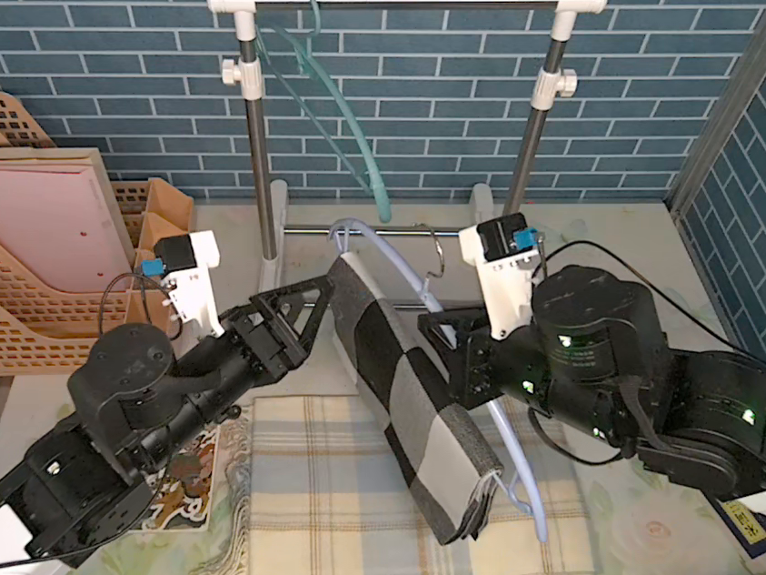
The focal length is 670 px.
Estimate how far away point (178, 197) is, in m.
1.180
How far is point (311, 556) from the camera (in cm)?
82.9
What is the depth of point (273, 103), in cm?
87.1
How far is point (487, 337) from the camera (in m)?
0.514
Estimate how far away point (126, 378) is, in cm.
44.1
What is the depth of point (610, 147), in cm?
117.9
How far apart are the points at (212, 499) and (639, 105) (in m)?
0.906
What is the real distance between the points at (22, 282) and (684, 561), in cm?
96.8
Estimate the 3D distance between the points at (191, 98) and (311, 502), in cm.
65.6
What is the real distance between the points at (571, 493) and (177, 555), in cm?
51.3
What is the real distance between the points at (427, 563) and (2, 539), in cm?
53.8
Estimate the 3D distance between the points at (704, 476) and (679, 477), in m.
0.016
